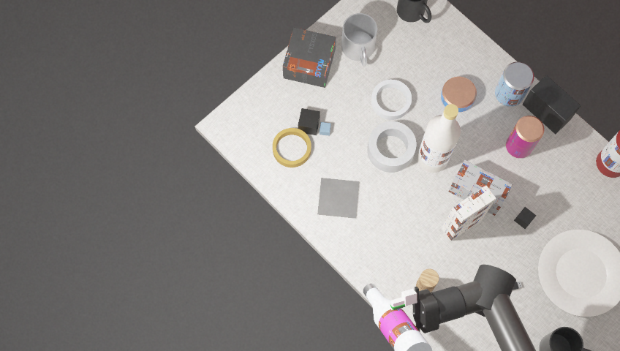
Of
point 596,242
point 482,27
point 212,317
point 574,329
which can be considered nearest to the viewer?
point 574,329

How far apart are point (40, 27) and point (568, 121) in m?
1.857

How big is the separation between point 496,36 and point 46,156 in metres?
1.580

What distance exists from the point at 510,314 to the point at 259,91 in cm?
86.1

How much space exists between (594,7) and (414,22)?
1.128m

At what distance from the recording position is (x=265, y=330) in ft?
9.128

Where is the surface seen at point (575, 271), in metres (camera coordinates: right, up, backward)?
(0.619, -0.225, -2.092)

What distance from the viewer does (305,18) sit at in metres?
3.126

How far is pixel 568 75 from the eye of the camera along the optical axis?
3058 mm

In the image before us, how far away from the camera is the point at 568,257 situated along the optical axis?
82.80 inches

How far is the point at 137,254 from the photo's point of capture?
9.381 feet

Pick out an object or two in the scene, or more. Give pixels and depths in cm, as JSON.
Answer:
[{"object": "bottle", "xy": [395, 323], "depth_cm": 171.0}]

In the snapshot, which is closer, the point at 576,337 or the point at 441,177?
the point at 576,337

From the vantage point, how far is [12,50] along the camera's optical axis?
121.53 inches

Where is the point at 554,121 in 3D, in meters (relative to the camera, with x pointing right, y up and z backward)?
(0.590, 0.131, -2.160)

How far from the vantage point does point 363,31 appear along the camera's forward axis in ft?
7.507

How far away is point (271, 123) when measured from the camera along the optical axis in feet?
7.263

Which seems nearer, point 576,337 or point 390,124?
point 576,337
